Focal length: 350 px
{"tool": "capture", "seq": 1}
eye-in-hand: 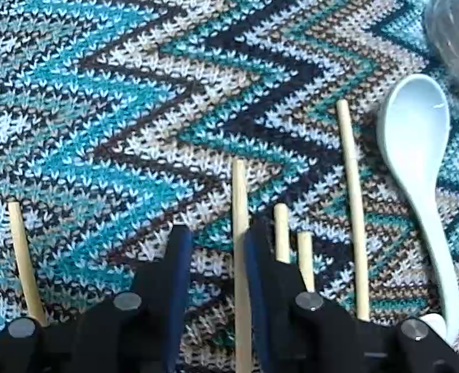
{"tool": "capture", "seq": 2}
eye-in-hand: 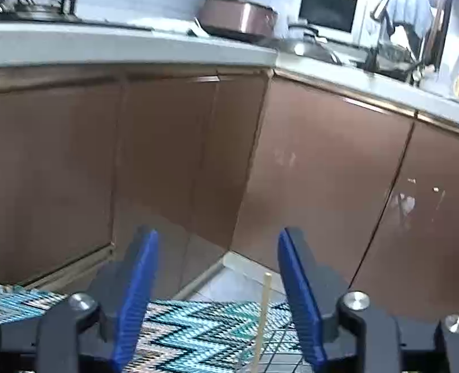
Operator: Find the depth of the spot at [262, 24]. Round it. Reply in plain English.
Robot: The estimated depth of the spot at [262, 24] from the camera is 1.31 m.
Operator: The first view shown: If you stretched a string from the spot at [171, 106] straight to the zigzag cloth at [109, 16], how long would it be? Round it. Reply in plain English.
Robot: The straight-line distance between the spot at [171, 106] and the zigzag cloth at [109, 16] is 0.05 m.
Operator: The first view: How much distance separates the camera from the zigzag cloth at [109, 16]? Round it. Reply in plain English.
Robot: The camera is separated from the zigzag cloth at [109, 16] by 0.13 m.
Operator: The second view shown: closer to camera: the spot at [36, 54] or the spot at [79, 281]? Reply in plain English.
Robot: Between the spot at [79, 281] and the spot at [36, 54], the nearer to the camera turns out to be the spot at [36, 54].
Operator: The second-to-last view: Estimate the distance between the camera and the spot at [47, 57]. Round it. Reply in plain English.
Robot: The camera is separated from the spot at [47, 57] by 0.13 m.
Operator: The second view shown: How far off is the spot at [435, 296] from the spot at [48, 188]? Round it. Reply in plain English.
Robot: The straight-line distance between the spot at [48, 188] and the spot at [435, 296] is 1.11 m.
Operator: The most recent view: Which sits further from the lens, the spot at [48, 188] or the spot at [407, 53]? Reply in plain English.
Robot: Checking the spot at [407, 53] against the spot at [48, 188], the farther from the camera turns out to be the spot at [407, 53].
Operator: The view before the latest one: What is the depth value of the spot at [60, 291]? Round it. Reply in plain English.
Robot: The distance from the camera to the spot at [60, 291] comes out to 0.12 m.
